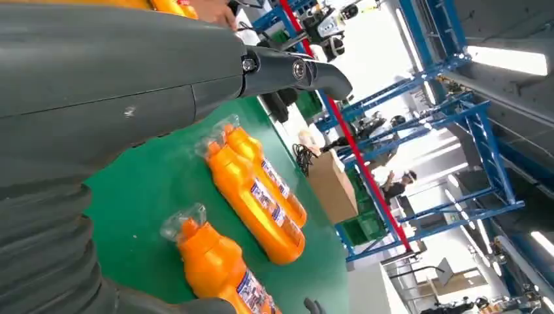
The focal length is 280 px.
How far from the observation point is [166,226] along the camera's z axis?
0.362 metres

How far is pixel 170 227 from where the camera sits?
356 mm

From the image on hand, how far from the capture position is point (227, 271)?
1.140ft

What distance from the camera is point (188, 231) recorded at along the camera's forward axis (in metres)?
0.346

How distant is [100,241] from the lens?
288 mm
